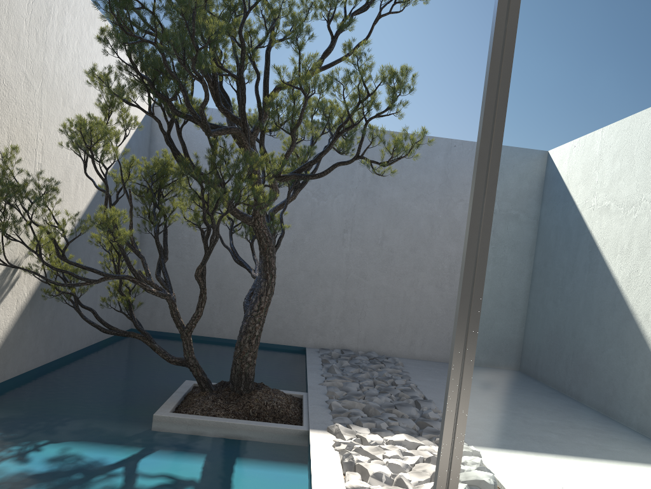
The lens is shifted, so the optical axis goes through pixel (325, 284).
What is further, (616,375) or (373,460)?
(373,460)

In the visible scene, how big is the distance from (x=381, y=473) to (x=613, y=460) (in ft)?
6.35

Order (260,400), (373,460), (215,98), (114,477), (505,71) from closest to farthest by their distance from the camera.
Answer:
1. (505,71)
2. (114,477)
3. (373,460)
4. (215,98)
5. (260,400)

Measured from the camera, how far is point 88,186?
5.04 meters

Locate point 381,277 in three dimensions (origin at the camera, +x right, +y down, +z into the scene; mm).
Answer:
(688, -92, 6953)

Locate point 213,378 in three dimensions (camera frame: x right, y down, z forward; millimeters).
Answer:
(-988, 819, 4949)

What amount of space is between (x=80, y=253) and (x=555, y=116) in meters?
4.76

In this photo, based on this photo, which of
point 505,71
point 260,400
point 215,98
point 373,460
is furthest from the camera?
point 260,400

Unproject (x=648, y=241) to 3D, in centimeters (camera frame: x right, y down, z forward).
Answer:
(62, -8, 107)

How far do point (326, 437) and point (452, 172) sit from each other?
441cm

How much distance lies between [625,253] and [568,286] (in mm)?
126

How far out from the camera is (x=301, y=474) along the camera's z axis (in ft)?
9.85

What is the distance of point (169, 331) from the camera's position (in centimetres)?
688

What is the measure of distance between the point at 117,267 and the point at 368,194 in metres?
3.61

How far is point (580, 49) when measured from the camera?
3.45ft

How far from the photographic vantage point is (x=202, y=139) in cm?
678

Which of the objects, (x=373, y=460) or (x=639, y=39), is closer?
(x=639, y=39)

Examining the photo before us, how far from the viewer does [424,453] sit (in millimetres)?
3373

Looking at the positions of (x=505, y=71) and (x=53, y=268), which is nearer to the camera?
(x=505, y=71)

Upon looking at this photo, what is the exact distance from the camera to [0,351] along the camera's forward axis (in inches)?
151

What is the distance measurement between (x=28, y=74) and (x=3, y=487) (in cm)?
272

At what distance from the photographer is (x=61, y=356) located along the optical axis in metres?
4.88

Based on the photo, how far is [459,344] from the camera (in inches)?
41.6
